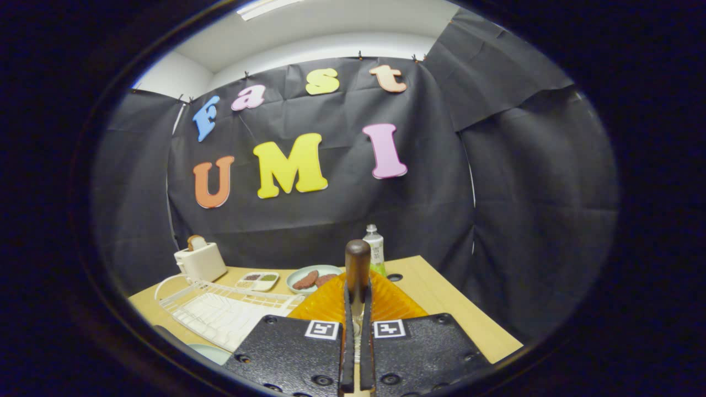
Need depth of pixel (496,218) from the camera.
64.5 centimeters
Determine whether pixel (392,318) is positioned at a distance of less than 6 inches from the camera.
Yes
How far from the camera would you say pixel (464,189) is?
81.2 centimeters
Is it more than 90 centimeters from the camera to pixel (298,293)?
No
